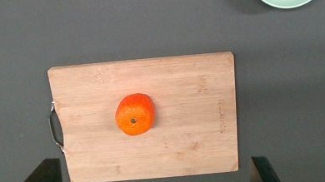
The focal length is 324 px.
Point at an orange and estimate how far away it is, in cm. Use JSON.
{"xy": [133, 113], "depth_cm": 53.6}
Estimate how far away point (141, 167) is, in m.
0.62
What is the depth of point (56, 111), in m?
0.59
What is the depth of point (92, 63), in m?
0.58
